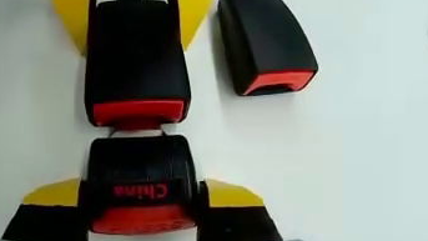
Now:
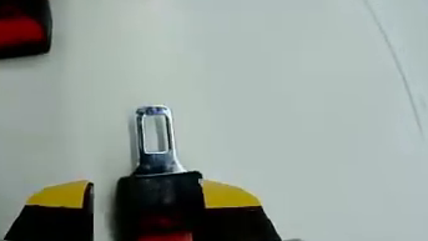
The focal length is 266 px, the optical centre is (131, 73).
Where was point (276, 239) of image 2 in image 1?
on the gripper
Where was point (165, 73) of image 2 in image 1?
[315, 229]
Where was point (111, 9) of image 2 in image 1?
[263, 140]
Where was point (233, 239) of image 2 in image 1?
on the gripper
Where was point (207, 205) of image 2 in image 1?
on the gripper
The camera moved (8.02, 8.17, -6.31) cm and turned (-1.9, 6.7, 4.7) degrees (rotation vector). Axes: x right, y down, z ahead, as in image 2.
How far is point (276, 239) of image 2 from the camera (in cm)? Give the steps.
Same point in image 1: it moves with the camera, so can't triangulate
Estimated depth ≈ 6.1 cm
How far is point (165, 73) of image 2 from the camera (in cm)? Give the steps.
Same point in image 1: (315, 229)
Lens distortion: too large to triangulate
Estimated depth ≈ 18.9 cm
